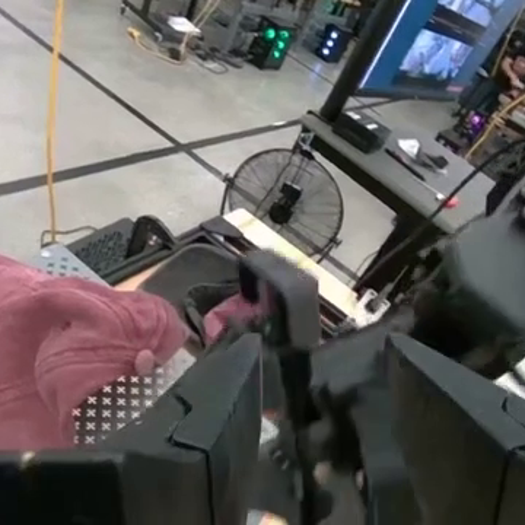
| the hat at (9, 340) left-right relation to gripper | Left |
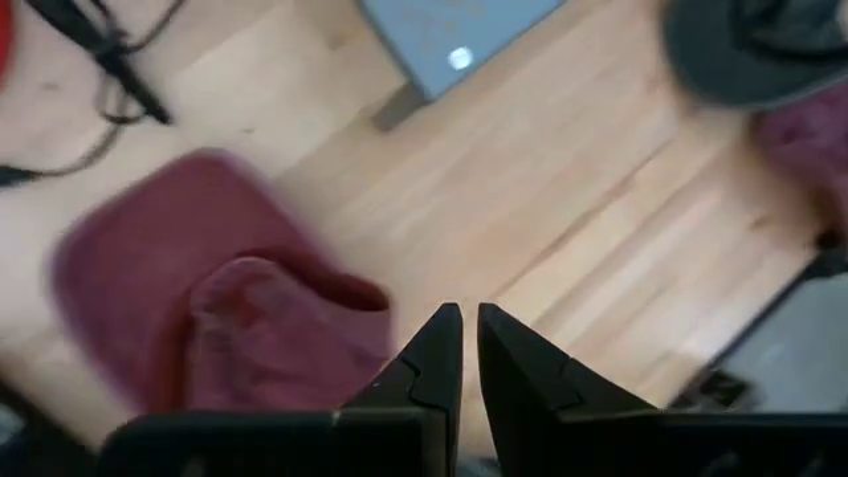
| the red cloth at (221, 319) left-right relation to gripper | Left |
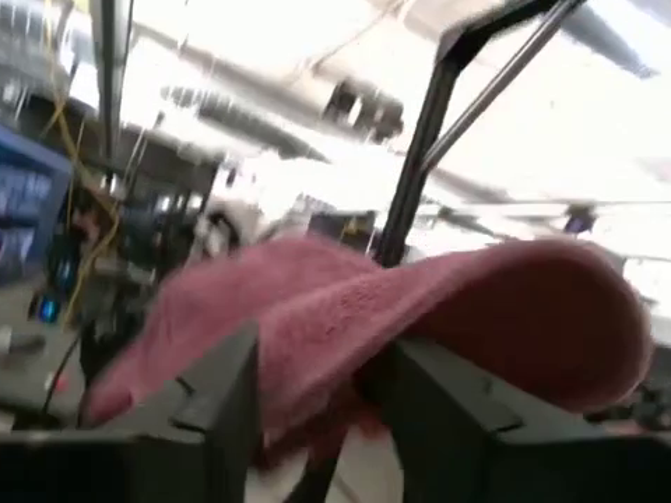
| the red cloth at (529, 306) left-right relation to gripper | Right |
